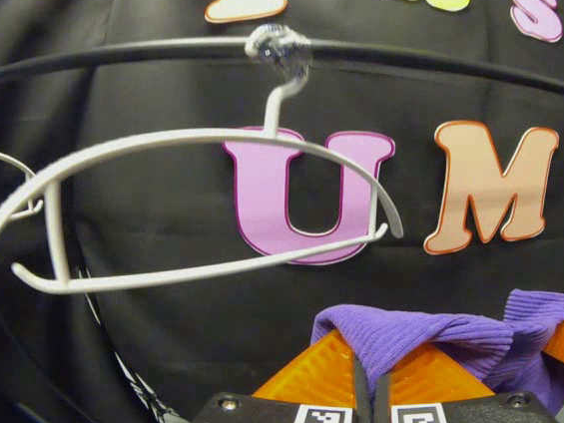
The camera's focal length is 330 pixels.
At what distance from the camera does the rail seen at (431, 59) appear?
19.8cm
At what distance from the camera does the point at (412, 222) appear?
55.9cm
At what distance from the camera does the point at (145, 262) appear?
58.3cm
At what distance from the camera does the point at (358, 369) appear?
9.9cm
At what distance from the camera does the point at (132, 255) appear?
57.8cm
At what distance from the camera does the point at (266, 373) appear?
64.1cm
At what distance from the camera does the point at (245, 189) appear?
57.4cm
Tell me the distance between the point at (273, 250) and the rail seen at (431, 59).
47.0cm
